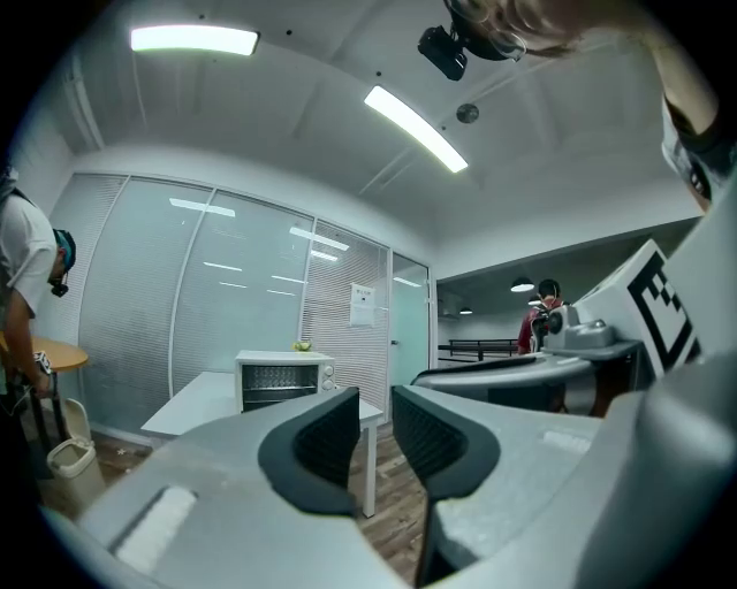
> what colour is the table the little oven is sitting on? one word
white
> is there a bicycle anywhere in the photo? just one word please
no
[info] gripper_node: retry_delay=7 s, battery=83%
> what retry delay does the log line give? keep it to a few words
7 s
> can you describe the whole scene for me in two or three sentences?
a gripper with dark ridged finger pads is in the foreground of an indoor room with a wood-look floor and long ceiling lights. a small oven sits on a table in front of a wall of glass panels. there are people around the room, including one on the left leaning over near an open bin.
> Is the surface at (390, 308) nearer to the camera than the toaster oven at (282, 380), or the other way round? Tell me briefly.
Looks like the toaster oven at (282, 380).
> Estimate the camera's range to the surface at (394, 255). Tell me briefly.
Maybe 247 cm.
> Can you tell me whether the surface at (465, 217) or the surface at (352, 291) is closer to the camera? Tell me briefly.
The surface at (352, 291), by the look of it.
